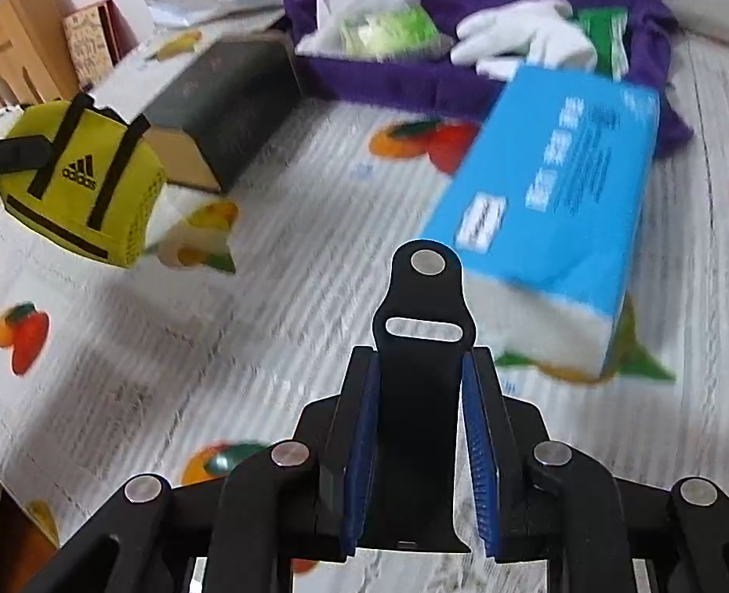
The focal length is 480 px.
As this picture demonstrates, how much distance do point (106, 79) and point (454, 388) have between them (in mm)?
613

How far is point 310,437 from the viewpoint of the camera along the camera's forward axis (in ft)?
0.286

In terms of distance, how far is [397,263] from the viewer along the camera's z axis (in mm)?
140

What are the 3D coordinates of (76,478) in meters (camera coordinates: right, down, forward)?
(-0.169, 0.109, 0.232)

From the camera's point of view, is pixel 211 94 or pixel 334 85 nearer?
pixel 211 94

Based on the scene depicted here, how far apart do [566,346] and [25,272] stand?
41.0 cm

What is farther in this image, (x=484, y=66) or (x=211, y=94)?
(x=484, y=66)

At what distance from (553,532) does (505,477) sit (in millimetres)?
13

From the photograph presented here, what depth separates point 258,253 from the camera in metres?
0.290

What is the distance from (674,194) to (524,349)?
143mm

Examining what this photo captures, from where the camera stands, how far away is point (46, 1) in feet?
2.370

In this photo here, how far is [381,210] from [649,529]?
0.245m

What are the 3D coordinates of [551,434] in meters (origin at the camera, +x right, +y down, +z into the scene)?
(0.079, 0.062, 0.192)

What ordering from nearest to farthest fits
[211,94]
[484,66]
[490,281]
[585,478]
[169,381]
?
[585,478], [490,281], [169,381], [211,94], [484,66]

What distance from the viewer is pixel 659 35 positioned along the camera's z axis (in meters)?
0.279

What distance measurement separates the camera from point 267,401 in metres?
0.235

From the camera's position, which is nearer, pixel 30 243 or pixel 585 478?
pixel 585 478

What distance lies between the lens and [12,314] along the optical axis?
32.0 cm

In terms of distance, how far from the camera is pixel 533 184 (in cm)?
19.3

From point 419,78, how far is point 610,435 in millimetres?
252

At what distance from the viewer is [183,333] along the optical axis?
26.8 centimetres

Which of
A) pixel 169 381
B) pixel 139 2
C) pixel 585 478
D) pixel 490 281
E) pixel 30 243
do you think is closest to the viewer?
pixel 585 478

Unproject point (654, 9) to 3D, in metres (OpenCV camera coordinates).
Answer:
(0.236, -0.232, 0.292)
